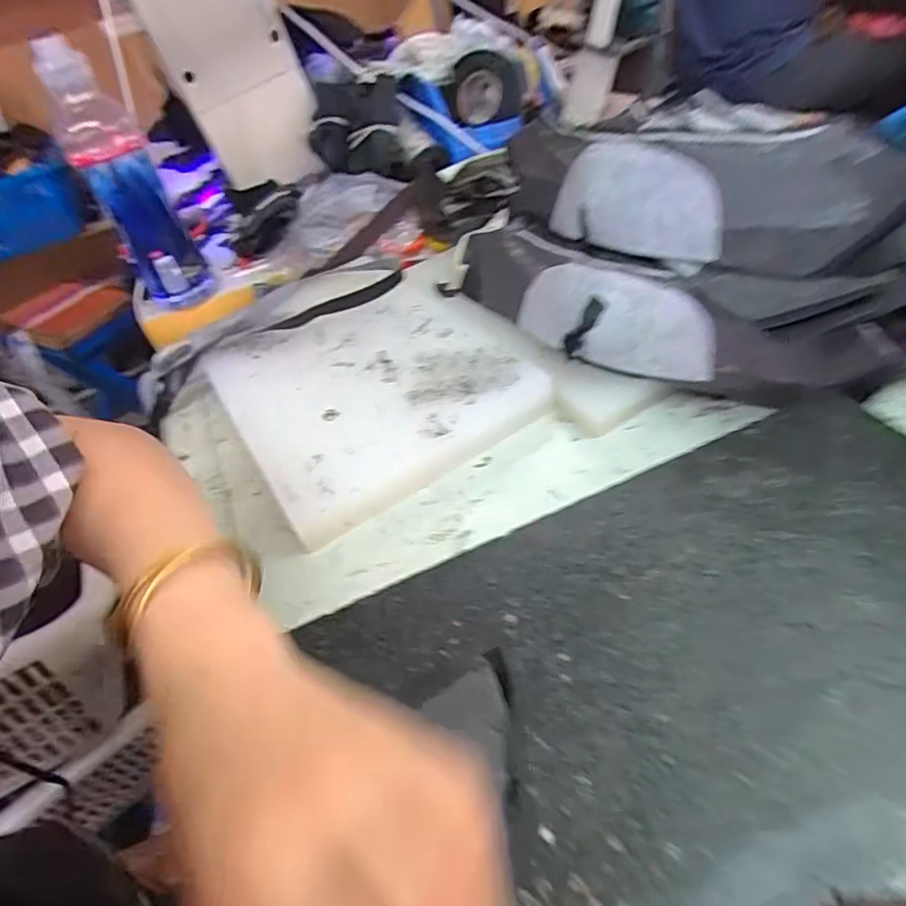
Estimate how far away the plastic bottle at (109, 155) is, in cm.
53.2
